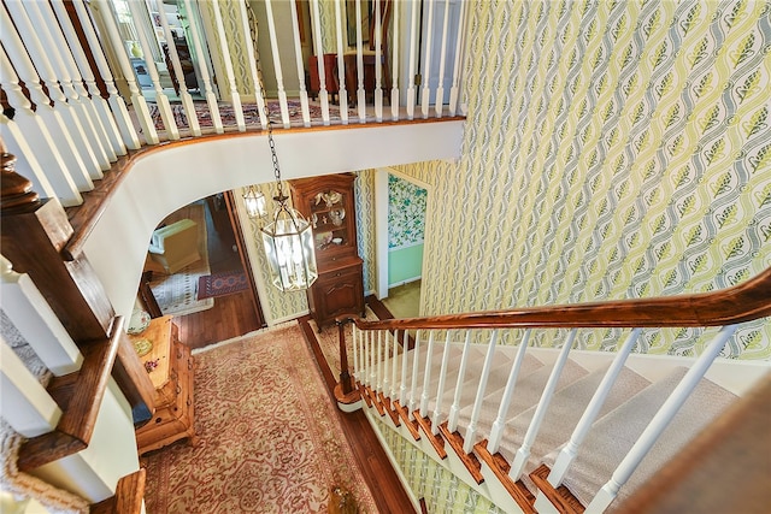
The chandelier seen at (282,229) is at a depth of 185.5 cm.
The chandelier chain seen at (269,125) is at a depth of 177.9 cm.
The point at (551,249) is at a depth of 216.0 cm.
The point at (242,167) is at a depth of 211.7 cm.
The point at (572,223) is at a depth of 202.1 cm.
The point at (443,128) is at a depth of 256.8 cm.
